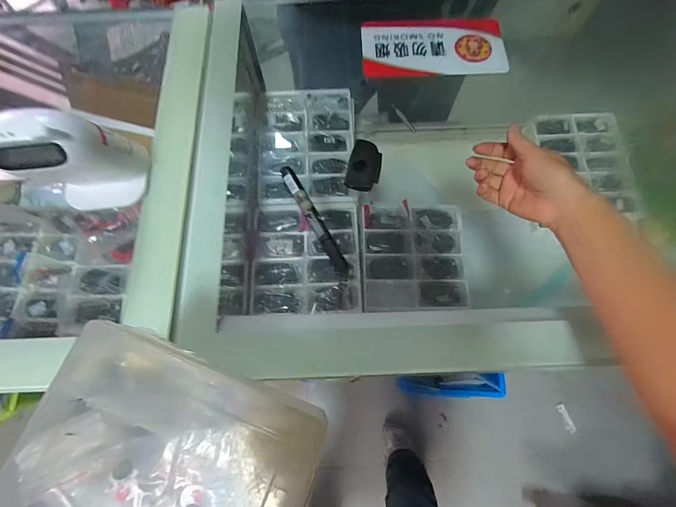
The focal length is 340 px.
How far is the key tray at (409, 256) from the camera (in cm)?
58.2
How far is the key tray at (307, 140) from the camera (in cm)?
60.6
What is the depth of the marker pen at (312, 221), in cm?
38.0
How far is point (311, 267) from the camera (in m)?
0.534
